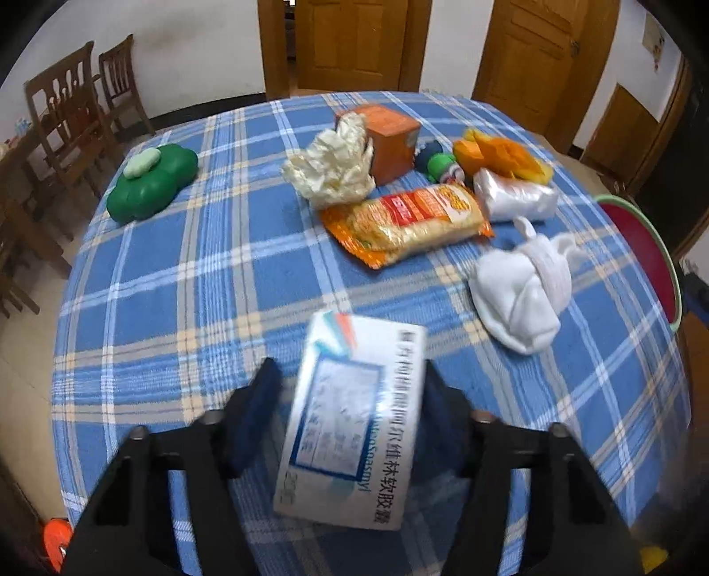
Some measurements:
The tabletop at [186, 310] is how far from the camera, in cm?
Approx. 13.7 cm.
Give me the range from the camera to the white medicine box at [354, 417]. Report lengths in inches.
Approx. 3.7 in.
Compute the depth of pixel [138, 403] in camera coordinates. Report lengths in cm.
Approx. 10.7 cm.
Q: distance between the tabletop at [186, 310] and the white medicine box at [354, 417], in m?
Approx. 0.111 m.
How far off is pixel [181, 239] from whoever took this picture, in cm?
Approx. 16.3 cm.
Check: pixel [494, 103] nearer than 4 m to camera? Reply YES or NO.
YES.
